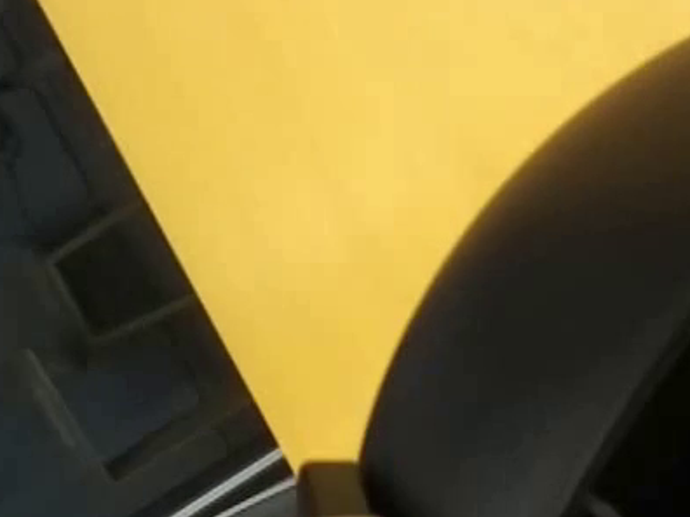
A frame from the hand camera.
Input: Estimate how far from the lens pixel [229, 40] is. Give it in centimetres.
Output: about 68.7 cm
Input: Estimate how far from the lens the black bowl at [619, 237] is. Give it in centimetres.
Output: about 13.1 cm
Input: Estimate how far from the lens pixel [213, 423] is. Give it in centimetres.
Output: about 395.1 cm
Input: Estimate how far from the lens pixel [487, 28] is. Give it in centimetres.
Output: about 49.2 cm
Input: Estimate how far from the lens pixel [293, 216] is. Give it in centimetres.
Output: about 73.0 cm
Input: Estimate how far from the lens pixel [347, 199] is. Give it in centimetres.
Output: about 66.2 cm
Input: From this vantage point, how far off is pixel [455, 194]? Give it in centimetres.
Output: about 57.1 cm
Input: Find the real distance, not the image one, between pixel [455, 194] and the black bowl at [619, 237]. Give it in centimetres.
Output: about 44.2 cm
